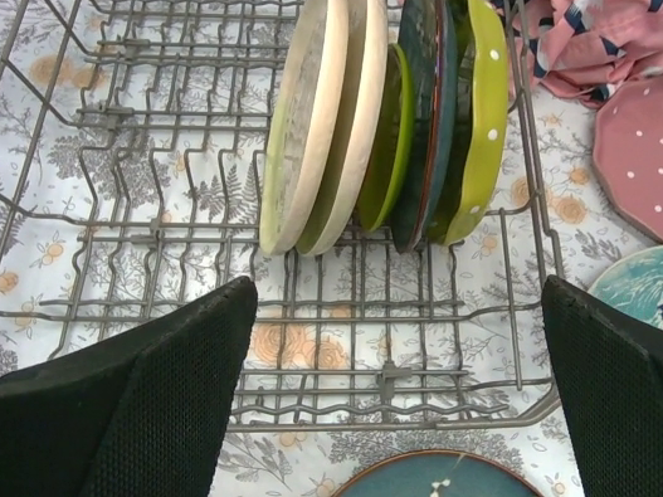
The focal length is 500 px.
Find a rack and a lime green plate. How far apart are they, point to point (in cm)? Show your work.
Rack: pixel (147, 35), depth ~ 51.5 cm
Lime green plate: pixel (389, 161), depth ~ 35.2 cm
Gap in the image plane ~ 30.1 cm
Depth gap = 51.5 - 35.2 = 16.3 cm
Distance = sqrt(gap in the image plane**2 + depth gap**2) = sqrt(30.1**2 + 16.3**2) = 34.2 cm
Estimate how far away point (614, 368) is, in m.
0.096
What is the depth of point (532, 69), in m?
0.478
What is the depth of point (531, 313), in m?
0.430
